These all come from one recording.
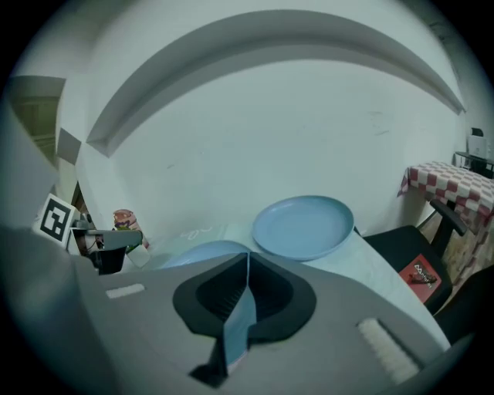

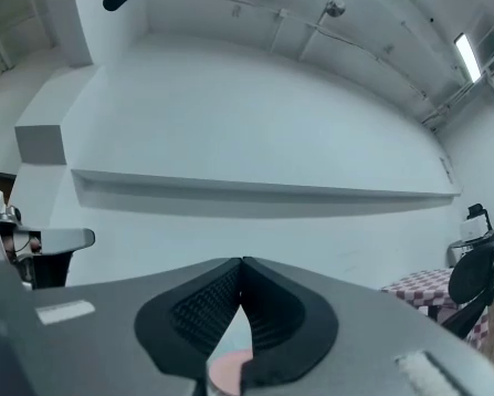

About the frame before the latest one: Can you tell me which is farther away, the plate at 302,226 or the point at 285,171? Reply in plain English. Between the plate at 302,226 and the point at 285,171, the greater distance from the camera belongs to the point at 285,171.
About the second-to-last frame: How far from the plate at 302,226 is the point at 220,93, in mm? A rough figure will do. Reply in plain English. A string stretched from the point at 220,93 to the plate at 302,226 would measure 558 mm.
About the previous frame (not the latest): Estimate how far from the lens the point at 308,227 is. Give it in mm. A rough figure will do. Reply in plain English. The scene depth at the point at 308,227 is 275 mm.
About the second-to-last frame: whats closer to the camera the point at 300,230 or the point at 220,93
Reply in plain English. Between the point at 300,230 and the point at 220,93, the one more in the foreground is the point at 300,230.
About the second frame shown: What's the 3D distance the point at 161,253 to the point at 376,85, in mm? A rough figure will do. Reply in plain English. The real-world distance between the point at 161,253 and the point at 376,85 is approximately 3180 mm.
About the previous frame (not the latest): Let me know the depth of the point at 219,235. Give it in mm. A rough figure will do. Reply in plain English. Along the camera's viewing axis, the point at 219,235 is 357 mm out.
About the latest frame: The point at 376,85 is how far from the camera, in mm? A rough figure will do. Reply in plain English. The point at 376,85 is at a depth of 1767 mm.
